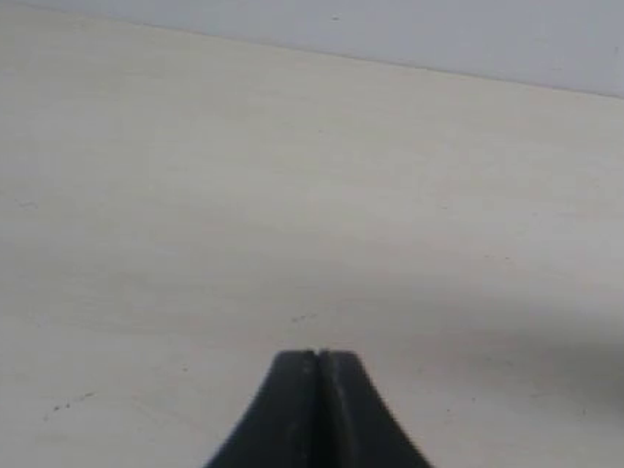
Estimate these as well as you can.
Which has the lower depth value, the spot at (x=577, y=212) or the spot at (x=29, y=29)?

The spot at (x=577, y=212)

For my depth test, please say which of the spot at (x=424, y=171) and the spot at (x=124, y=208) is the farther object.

The spot at (x=424, y=171)

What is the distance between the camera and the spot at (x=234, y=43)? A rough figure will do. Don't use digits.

Sixty-eight centimetres

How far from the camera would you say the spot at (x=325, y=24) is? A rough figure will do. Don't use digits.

Sixty-seven centimetres

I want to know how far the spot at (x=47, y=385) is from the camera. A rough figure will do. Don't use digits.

Thirty-four centimetres

